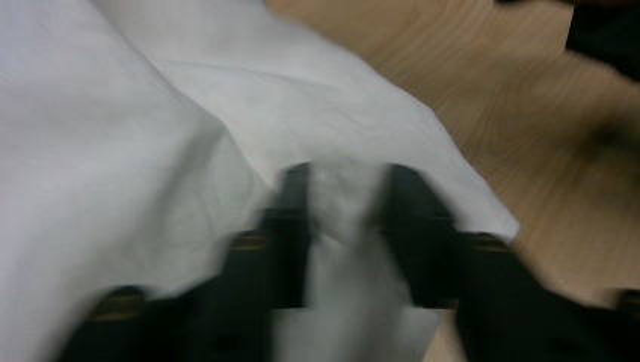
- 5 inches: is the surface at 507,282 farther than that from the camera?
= no
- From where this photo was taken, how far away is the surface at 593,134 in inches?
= 7.7
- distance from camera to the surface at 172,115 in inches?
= 6.6
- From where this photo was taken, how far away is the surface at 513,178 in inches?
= 7.3
